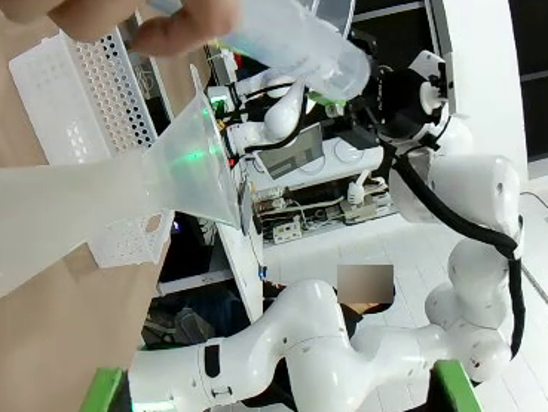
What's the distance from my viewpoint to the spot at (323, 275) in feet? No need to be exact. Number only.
15

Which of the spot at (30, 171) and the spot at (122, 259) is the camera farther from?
spot at (122, 259)

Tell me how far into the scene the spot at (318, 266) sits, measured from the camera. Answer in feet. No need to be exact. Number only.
15

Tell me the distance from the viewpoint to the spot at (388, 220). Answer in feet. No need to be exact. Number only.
16

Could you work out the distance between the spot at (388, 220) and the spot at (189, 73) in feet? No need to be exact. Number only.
11

